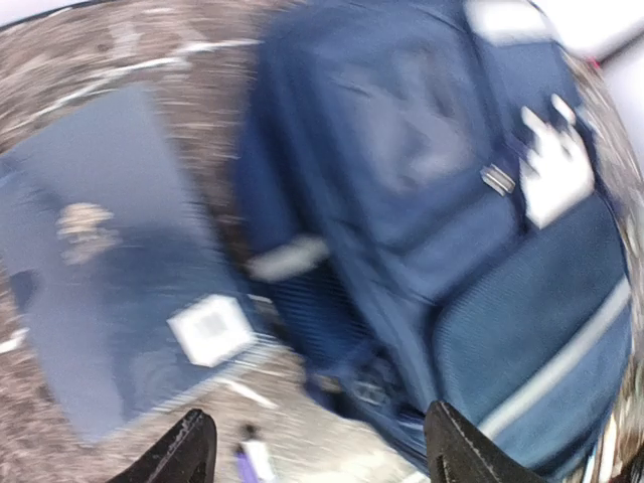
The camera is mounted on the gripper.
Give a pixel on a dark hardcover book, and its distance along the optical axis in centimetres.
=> (121, 272), 19.0 cm
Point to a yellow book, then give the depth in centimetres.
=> I can't see the yellow book here.
